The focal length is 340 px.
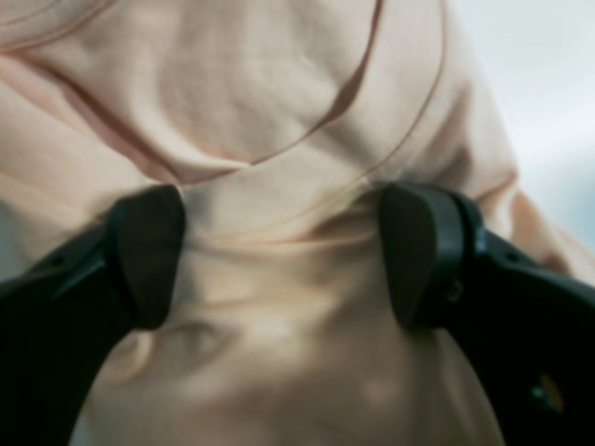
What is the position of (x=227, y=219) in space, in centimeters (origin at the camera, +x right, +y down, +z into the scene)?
(-2.0, -0.1, 9.9)

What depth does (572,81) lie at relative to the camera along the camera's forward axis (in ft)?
0.407

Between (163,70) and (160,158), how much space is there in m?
0.026

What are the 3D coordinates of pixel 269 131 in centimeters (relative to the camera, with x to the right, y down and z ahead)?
(-0.8, -2.7, 9.9)

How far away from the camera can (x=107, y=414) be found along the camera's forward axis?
9.5 centimetres

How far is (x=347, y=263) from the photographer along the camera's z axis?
10.1 centimetres

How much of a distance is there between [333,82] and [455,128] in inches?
1.51

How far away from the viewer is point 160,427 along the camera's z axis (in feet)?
0.303

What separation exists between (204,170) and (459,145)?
0.247 ft

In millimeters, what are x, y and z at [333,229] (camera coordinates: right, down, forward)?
(11, 2, 102)

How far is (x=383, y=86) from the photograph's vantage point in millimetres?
97

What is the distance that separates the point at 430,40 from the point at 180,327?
11.1 centimetres

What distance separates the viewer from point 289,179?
0.324 ft

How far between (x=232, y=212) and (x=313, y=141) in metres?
0.031

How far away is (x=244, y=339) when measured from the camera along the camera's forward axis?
0.094 metres

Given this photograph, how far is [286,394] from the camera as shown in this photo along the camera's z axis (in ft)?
0.309

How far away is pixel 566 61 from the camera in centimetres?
12.4
